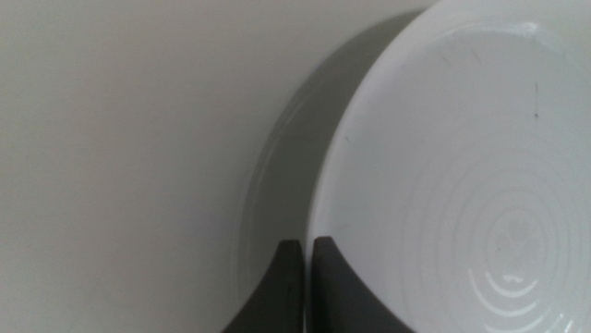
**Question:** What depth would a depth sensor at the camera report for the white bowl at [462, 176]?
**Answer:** 14.4 centimetres.

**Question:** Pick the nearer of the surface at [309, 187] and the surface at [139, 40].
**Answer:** The surface at [139, 40].

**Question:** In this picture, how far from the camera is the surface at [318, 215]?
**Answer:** 13.8 centimetres.

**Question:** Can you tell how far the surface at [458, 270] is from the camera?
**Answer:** 14.4 centimetres.

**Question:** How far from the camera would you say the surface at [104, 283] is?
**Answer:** 13.9 centimetres.

